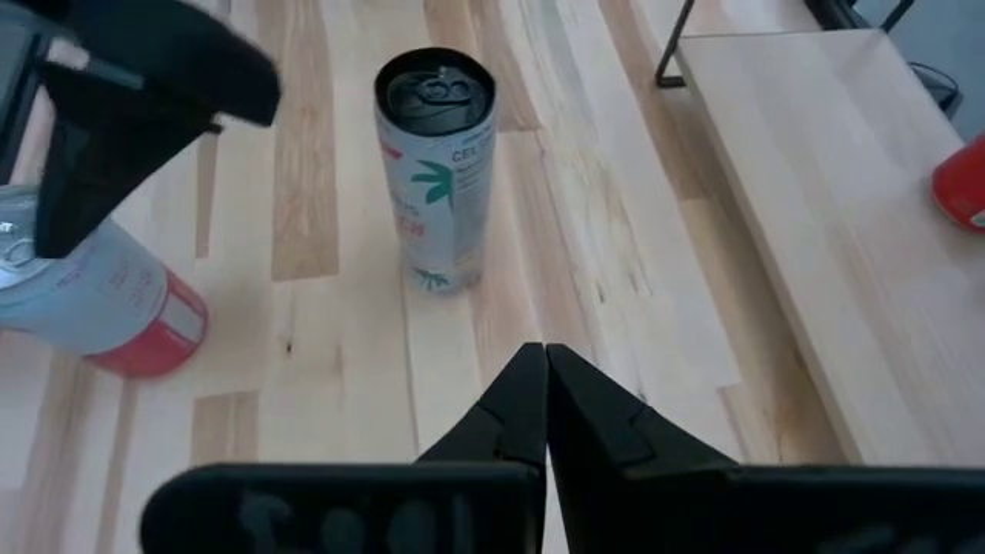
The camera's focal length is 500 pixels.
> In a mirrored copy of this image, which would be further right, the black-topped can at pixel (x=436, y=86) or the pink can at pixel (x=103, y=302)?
the pink can
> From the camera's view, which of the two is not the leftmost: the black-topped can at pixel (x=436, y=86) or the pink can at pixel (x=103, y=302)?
the black-topped can
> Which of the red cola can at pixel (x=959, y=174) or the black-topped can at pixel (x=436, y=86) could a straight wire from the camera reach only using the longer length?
the red cola can
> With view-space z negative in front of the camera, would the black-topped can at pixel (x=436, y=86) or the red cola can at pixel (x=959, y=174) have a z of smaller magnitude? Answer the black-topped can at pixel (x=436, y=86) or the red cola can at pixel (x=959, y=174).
the black-topped can
